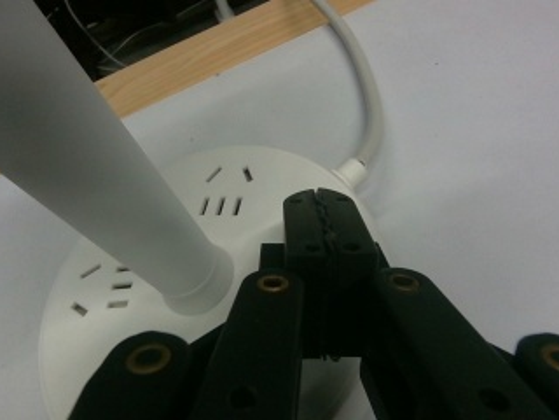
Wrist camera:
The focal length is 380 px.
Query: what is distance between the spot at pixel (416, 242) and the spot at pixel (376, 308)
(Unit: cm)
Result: I'd say 7.8 cm.
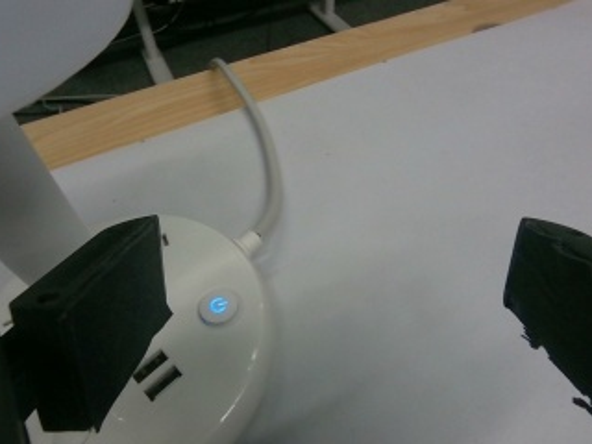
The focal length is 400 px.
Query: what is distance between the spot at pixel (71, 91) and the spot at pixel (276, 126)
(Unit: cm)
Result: I'd say 144.3 cm.
